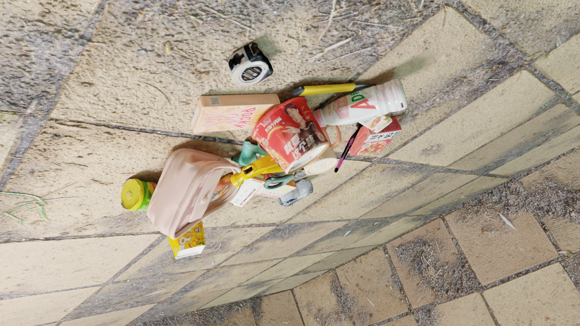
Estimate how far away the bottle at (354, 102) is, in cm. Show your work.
Opposite edges: (316, 119), (404, 93)
Real size ~ 19.9 cm
Size in the image = sqrt((404 - 316)**2 + (119 - 93)**2) = 92 px
Focal length ~ 420 px
Distance from the camera = focal length * real size / size in the image = 420 * 19.9 / 92 = 90.8 cm
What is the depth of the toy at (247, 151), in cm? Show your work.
Opposite edges: (257, 143), (241, 165)
Real size ~ 6.3 cm
Size in the image = sqrt((257 - 241)**2 + (165 - 143)**2) = 27 px
Distance from the camera = focal length * real size / size in the image = 420 * 6.3 / 27 = 98.0 cm
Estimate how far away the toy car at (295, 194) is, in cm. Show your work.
Opposite edges: (278, 202), (311, 183)
Real size ~ 11.8 cm
Size in the image = sqrt((311 - 278)**2 + (202 - 183)**2) = 38 px
Distance from the camera = focal length * real size / size in the image = 420 * 11.8 / 38 = 130.4 cm
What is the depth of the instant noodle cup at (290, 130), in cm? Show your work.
Opposite edges: (254, 140), (309, 108)
Real size ~ 13.0 cm
Size in the image = sqrt((309 - 254)**2 + (140 - 108)**2) = 64 px
Distance from the camera = focal length * real size / size in the image = 420 * 13.0 / 64 = 85.3 cm
